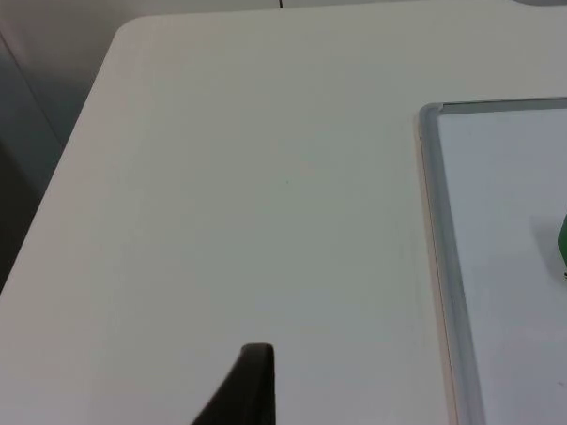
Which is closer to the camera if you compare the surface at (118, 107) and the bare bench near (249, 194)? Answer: the bare bench near (249, 194)
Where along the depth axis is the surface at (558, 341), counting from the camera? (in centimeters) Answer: 40.3 cm
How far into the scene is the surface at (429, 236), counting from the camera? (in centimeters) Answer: 47.4 cm
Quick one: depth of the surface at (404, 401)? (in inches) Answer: 15.1 in
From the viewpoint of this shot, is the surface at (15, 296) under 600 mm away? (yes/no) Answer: yes
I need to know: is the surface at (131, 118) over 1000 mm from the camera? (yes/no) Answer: no
